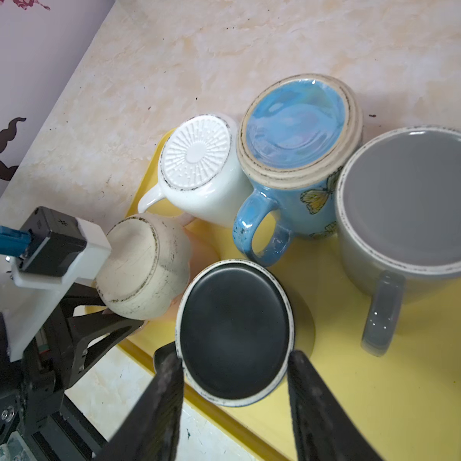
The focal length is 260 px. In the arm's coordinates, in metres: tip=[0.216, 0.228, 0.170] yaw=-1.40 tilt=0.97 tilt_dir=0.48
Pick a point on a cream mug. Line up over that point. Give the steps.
Cream mug: pixel (139, 271)
Where the gripper would land: (274, 360)
Offset right in the image ≈ -0.107 m
Offset up in the image ≈ 0.059 m
Image right, in the arm's axes = (cos(yaw), sin(yaw)) = (cos(-1.40), sin(-1.40)) = (0.170, -0.985)
Image up, in the arm's axes = (-sin(yaw), cos(yaw)) = (0.985, 0.170)
Move = offset right * image right + offset up * image up = -0.107 * (0.170, -0.985) + 0.059 * (0.985, 0.170) = (0.040, 0.115) m
New position = tip + move = (0.216, 0.228) + (0.040, 0.115) = (0.256, 0.343) m
Distance to move = sqrt(0.040^2 + 0.115^2) = 0.122 m
Lined up to begin with (within 0.02 m)? 0.122 >= 0.02, so no
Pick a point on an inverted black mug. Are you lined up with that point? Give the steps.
Inverted black mug: pixel (231, 319)
Where the gripper would land: (274, 360)
Offset right in the image ≈ -0.027 m
Offset up in the image ≈ 0.021 m
Image right, in the arm's axes = (cos(yaw), sin(yaw)) = (cos(-1.40), sin(-1.40)) = (0.170, -0.985)
Image up, in the arm's axes = (-sin(yaw), cos(yaw)) = (0.985, 0.170)
Move = offset right * image right + offset up * image up = -0.027 * (0.170, -0.985) + 0.021 * (0.985, 0.170) = (0.016, 0.030) m
New position = tip + move = (0.216, 0.228) + (0.016, 0.030) = (0.232, 0.258) m
Distance to move = sqrt(0.016^2 + 0.030^2) = 0.034 m
Lined up (within 0.02 m)? 0.034 >= 0.02, so no
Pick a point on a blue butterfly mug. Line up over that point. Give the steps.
Blue butterfly mug: pixel (294, 119)
Where the gripper would land: (274, 360)
Offset right in the image ≈ 0.031 m
Offset up in the image ≈ 0.134 m
Image right, in the arm's axes = (cos(yaw), sin(yaw)) = (cos(-1.40), sin(-1.40)) = (0.170, -0.985)
Image up, in the arm's axes = (-sin(yaw), cos(yaw)) = (0.985, 0.170)
Move = offset right * image right + offset up * image up = 0.031 * (0.170, -0.985) + 0.134 * (0.985, 0.170) = (0.137, -0.008) m
New position = tip + move = (0.216, 0.228) + (0.137, -0.008) = (0.353, 0.220) m
Distance to move = sqrt(0.137^2 + (-0.008)^2) = 0.137 m
Lined up to begin with (within 0.02 m)? 0.137 >= 0.02, so no
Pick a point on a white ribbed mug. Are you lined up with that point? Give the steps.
White ribbed mug: pixel (198, 156)
Where the gripper would land: (274, 360)
Offset right in the image ≈ -0.058 m
Offset up in the image ≈ 0.151 m
Image right, in the arm's axes = (cos(yaw), sin(yaw)) = (cos(-1.40), sin(-1.40)) = (0.170, -0.985)
Image up, in the arm's axes = (-sin(yaw), cos(yaw)) = (0.985, 0.170)
Move = offset right * image right + offset up * image up = -0.058 * (0.170, -0.985) + 0.151 * (0.985, 0.170) = (0.139, 0.083) m
New position = tip + move = (0.216, 0.228) + (0.139, 0.083) = (0.355, 0.311) m
Distance to move = sqrt(0.139^2 + 0.083^2) = 0.162 m
Lined up (within 0.02 m)? 0.162 >= 0.02, so no
